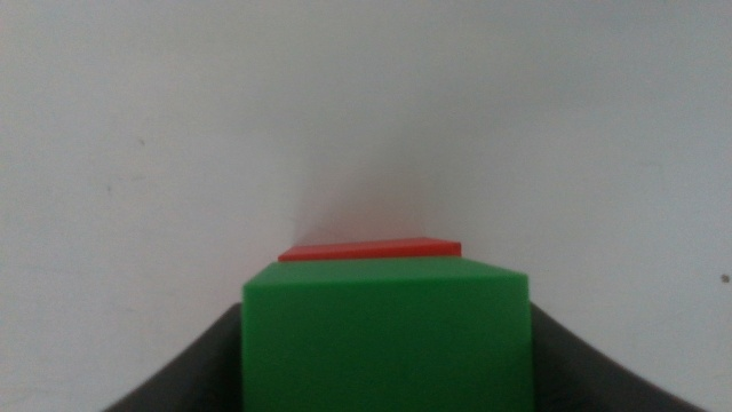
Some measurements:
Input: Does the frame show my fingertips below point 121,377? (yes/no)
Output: no
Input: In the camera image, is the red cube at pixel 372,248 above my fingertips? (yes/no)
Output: yes
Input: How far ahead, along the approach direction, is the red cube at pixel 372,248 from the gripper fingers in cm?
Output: about 6.1 centimeters
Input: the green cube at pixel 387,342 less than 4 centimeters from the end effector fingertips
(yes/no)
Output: yes
